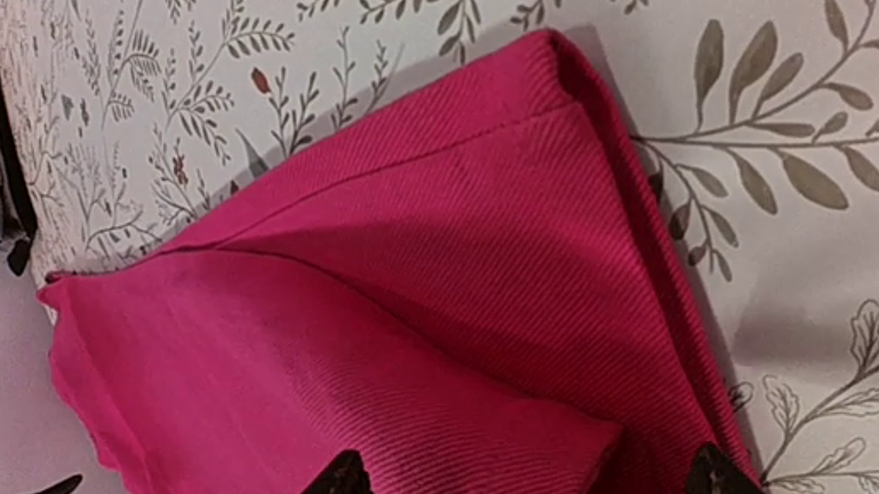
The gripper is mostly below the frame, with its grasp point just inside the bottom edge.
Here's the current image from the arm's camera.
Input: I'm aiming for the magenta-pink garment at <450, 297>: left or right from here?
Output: left
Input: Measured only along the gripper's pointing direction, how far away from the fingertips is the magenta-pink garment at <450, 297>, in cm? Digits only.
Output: 4.8
